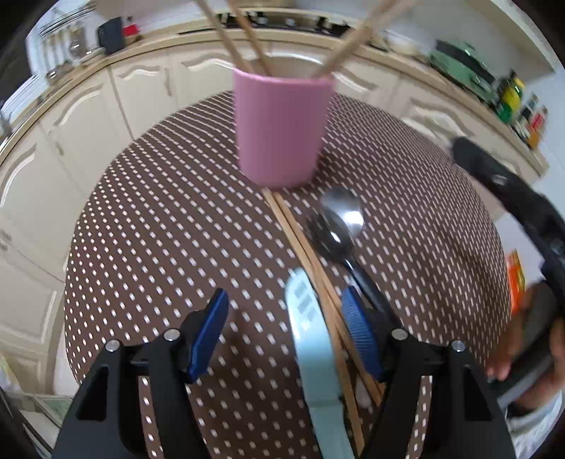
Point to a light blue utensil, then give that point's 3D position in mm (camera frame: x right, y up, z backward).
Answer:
(314, 339), at (21, -72, -138)

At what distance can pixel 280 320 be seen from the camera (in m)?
0.145

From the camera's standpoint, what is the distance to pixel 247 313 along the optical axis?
0.145 meters

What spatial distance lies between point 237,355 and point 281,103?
0.568 feet

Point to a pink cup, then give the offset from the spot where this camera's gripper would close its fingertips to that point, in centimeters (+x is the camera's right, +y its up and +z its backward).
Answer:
(283, 131), offset (-0.1, 11.3, -1.9)

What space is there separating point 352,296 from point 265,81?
0.460 feet

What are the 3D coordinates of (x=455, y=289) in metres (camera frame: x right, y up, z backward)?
(0.172, -0.054, -0.165)

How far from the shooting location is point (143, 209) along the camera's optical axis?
178 millimetres

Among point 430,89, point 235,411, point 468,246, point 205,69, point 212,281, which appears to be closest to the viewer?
point 235,411

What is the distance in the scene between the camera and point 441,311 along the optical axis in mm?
153

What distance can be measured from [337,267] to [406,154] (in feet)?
0.711

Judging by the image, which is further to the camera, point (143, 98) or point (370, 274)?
point (143, 98)

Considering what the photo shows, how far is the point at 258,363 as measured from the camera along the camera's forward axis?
5.03 inches

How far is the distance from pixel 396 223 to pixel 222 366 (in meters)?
0.198

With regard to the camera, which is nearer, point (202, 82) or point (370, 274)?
point (370, 274)

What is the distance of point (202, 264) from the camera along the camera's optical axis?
159 millimetres

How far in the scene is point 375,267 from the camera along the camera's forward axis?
171 mm

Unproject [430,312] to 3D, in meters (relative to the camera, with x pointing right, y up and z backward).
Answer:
(0.130, -0.068, -0.153)

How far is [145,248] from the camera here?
0.159m

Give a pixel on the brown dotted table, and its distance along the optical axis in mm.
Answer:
(159, 212), 179 mm
